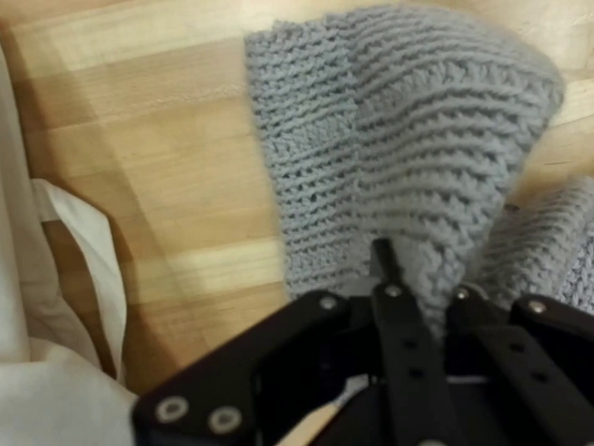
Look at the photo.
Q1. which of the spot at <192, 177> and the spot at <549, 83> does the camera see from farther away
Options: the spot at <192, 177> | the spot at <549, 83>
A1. the spot at <192, 177>

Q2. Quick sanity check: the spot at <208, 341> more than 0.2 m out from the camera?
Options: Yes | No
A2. Yes

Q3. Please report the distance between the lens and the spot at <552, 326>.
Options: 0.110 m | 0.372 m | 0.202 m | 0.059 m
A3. 0.110 m

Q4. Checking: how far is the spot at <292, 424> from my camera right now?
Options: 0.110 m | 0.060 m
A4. 0.110 m

